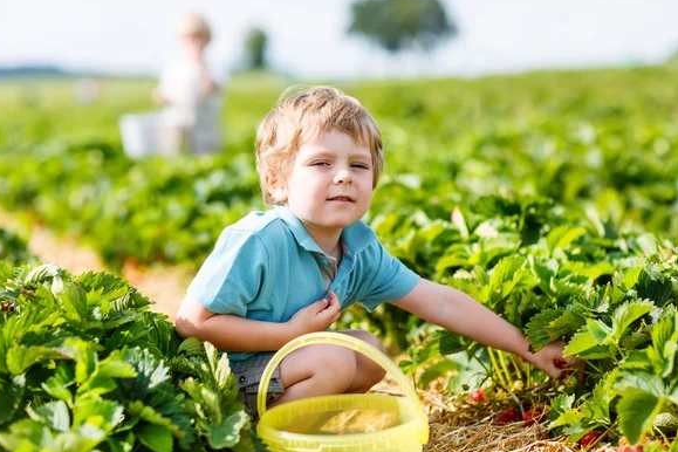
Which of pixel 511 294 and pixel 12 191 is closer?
pixel 511 294

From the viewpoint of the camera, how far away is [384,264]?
2750 millimetres

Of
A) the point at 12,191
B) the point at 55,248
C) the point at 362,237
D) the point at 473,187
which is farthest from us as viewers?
the point at 12,191

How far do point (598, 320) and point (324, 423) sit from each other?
2.86 ft

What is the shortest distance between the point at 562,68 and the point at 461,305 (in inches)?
1192

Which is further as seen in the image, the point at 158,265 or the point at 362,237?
the point at 158,265

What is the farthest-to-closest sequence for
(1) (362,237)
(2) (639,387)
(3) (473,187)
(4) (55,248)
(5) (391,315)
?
(4) (55,248), (3) (473,187), (5) (391,315), (1) (362,237), (2) (639,387)

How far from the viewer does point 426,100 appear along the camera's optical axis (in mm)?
26604

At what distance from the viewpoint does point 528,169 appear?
6985mm

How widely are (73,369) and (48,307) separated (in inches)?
10.3

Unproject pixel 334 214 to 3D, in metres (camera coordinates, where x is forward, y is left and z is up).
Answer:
(2.48, 0.01, 0.03)

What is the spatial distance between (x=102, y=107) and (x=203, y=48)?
22.4 meters

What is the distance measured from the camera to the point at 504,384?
307 cm

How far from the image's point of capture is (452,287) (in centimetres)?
295

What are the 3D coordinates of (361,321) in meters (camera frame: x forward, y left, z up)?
(3.94, -0.11, -0.47)

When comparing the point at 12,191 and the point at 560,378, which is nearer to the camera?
the point at 560,378

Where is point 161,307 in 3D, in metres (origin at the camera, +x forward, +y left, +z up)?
(5.10, 1.12, -0.51)

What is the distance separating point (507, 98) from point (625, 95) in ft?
12.0

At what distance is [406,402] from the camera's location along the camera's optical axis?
7.61ft

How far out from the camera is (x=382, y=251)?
278cm

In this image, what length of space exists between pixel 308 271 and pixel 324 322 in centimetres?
18

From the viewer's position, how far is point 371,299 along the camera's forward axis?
9.30 ft

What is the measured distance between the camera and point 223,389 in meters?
2.19
